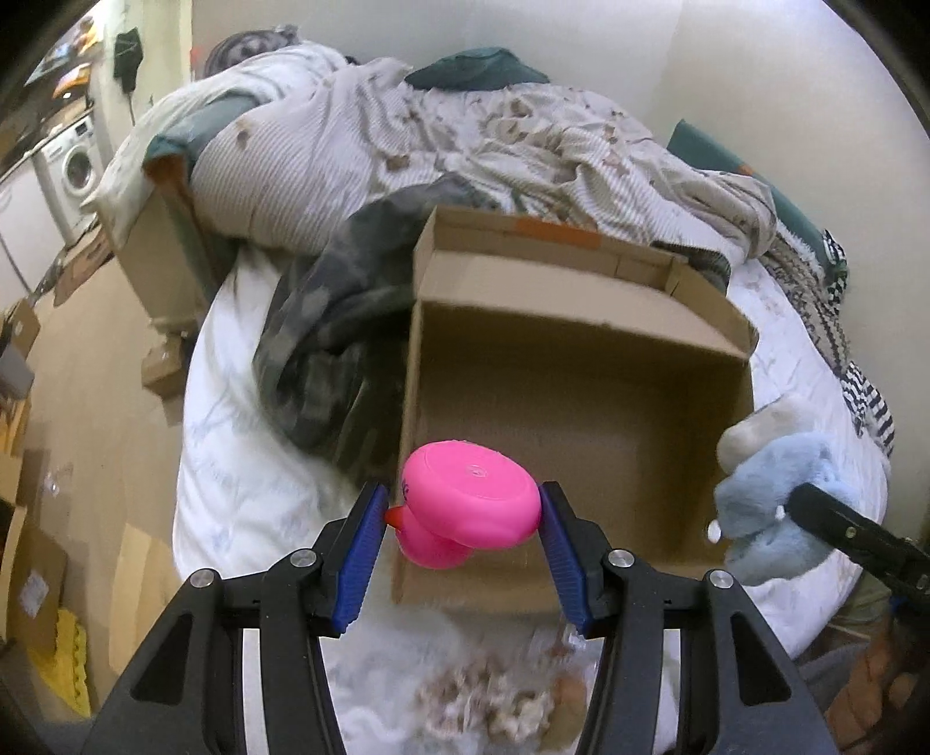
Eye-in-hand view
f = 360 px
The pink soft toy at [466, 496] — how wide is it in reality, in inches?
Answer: It's about 1.9 inches across.
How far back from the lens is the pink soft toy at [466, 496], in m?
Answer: About 0.098 metres.
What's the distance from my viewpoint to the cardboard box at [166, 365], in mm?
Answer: I'd say 694 millimetres.
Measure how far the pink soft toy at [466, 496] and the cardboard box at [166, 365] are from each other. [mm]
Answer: Best guess: 975 millimetres.
